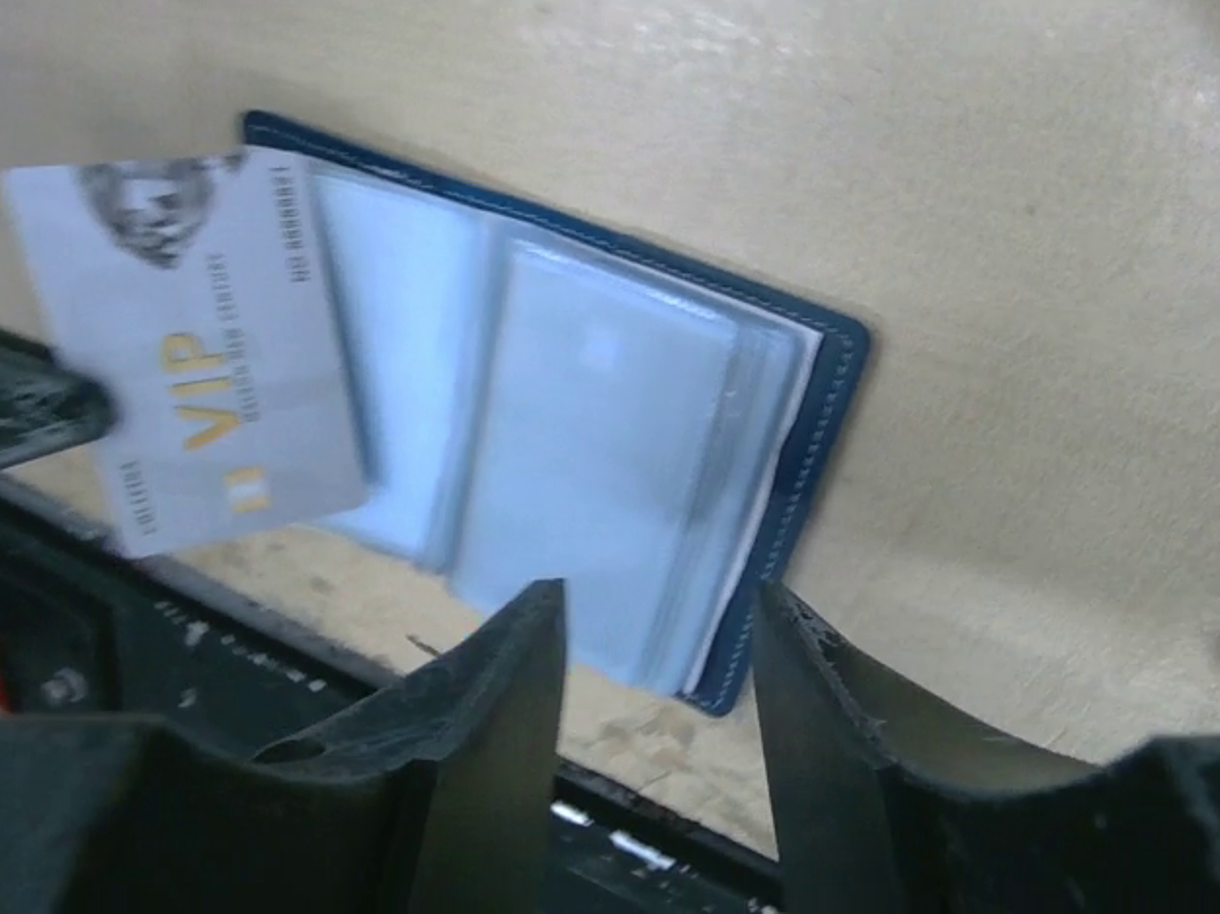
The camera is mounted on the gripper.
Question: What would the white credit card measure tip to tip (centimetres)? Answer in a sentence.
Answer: The physical length of the white credit card comes to roughly 8.4 cm.

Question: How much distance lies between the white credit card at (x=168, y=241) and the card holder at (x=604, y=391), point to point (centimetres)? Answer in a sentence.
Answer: As the crow flies, the white credit card at (x=168, y=241) to the card holder at (x=604, y=391) is 9.5 cm.

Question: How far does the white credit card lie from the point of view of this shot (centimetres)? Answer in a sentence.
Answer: The picture puts the white credit card at a depth of 17.3 cm.

